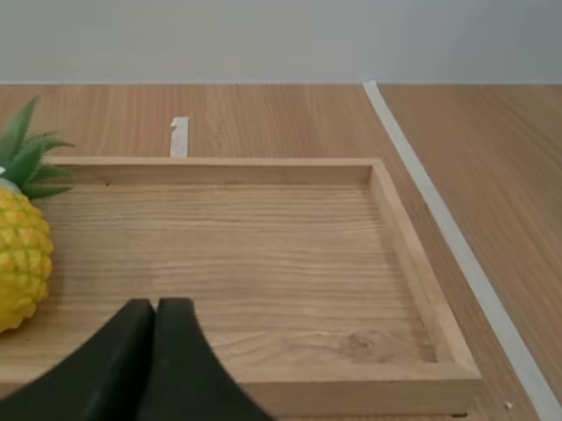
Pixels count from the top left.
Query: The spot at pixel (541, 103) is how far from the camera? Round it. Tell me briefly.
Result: About 49 cm from the camera.
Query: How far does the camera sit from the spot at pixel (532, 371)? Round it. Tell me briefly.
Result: Around 27 cm.
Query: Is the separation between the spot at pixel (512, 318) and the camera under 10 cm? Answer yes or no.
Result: no
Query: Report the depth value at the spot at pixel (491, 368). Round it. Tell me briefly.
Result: The spot at pixel (491, 368) sits about 27 cm away.
